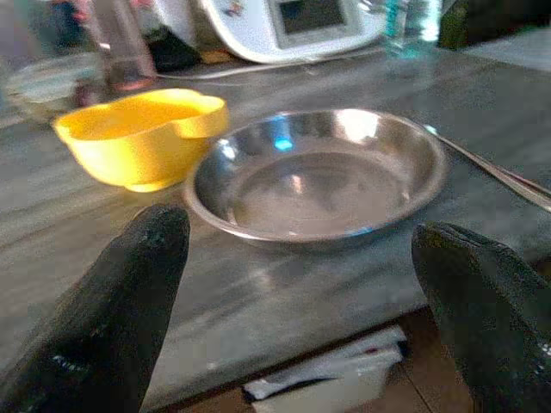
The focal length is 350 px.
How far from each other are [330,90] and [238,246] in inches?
11.00

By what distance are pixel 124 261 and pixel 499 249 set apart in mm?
79

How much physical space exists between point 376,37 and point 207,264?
450 mm

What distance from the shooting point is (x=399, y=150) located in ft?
0.821

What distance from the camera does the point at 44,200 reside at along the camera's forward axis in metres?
0.303

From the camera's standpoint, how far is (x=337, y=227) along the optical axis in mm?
215

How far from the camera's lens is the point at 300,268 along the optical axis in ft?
0.637

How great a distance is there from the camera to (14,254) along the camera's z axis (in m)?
0.247

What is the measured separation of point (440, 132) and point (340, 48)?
0.266 m

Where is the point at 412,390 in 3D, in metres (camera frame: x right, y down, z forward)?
(0.323, 0.448, 0.835)

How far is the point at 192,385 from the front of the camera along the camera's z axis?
153mm

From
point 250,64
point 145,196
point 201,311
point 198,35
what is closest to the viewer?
point 201,311

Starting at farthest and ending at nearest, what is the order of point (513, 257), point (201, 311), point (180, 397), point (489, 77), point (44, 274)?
point (489, 77) > point (44, 274) > point (201, 311) > point (180, 397) > point (513, 257)

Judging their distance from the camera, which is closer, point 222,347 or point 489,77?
point 222,347

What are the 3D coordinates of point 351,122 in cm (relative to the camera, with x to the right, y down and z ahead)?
(5.8, -6.5, 27.7)

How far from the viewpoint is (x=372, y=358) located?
654 millimetres

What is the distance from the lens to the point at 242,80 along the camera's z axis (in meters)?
0.513

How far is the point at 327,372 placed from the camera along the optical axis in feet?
2.117

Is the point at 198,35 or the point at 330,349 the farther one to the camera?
the point at 198,35

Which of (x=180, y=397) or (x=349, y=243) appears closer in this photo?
(x=180, y=397)

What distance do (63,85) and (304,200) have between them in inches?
14.72

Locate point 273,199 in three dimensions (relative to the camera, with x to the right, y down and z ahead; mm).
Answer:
(-4, -4, 248)

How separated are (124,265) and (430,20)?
53.6cm
